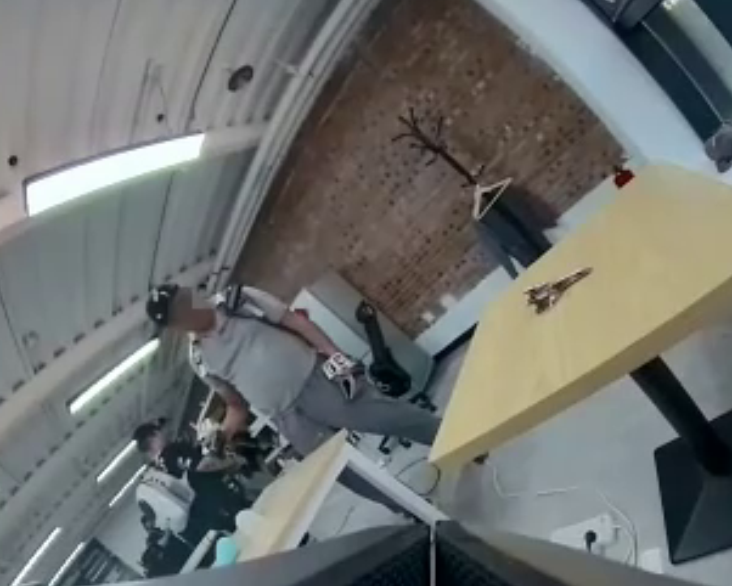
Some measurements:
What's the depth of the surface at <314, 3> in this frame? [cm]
Around 245 centimetres

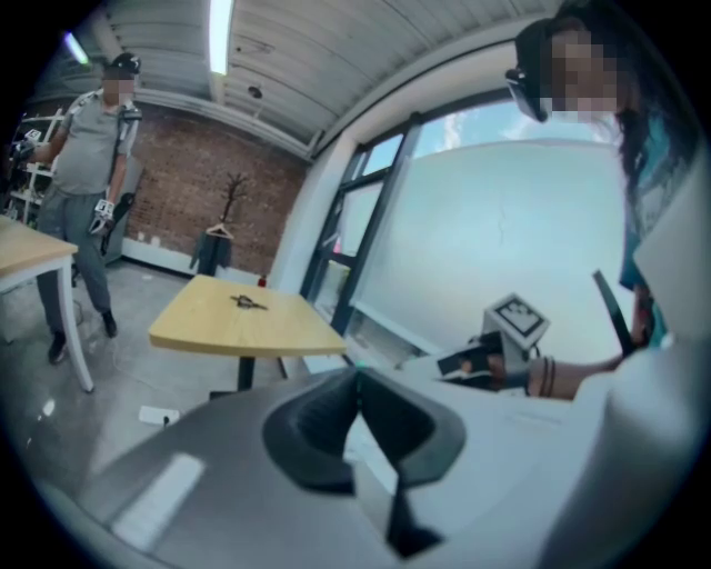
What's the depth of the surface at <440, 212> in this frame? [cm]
Around 89 centimetres

